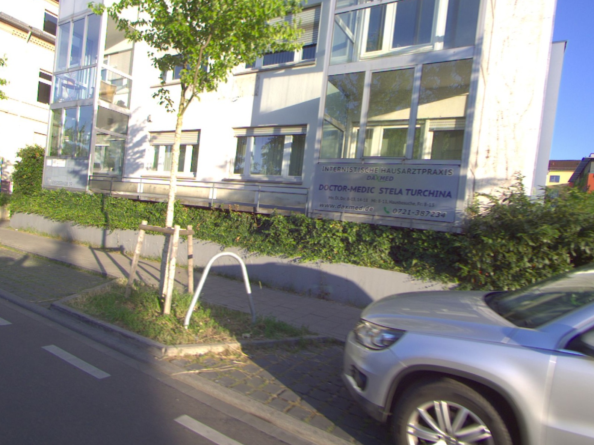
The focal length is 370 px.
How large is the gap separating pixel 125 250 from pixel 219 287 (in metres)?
4.44

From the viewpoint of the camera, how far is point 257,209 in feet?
28.3

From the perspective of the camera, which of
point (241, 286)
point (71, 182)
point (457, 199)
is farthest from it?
point (71, 182)

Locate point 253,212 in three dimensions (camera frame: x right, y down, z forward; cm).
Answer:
(-104, -23, 873)

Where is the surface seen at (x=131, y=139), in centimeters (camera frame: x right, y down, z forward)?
(-597, -289, 1321)

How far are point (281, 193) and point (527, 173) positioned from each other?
5.49 meters

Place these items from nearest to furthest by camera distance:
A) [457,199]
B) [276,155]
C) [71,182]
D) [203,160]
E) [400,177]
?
1. [457,199]
2. [400,177]
3. [276,155]
4. [203,160]
5. [71,182]

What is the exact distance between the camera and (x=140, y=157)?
1293cm

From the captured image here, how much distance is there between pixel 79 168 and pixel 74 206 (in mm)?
1403

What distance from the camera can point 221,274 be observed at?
8273 mm

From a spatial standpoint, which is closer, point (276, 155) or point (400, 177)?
point (400, 177)

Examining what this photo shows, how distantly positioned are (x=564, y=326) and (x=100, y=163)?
1552 cm

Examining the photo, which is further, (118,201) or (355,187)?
(118,201)

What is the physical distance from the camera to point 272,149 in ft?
35.4

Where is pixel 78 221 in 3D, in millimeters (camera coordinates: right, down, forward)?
(-6557, -22, 10843)

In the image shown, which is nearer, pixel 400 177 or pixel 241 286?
pixel 400 177

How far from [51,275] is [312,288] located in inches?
197

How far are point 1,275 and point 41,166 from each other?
12.5m

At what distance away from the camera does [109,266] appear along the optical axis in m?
7.94

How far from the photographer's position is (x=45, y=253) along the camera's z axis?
888cm

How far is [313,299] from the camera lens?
6938 millimetres

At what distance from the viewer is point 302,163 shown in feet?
31.8

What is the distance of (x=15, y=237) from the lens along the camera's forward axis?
11.0 meters
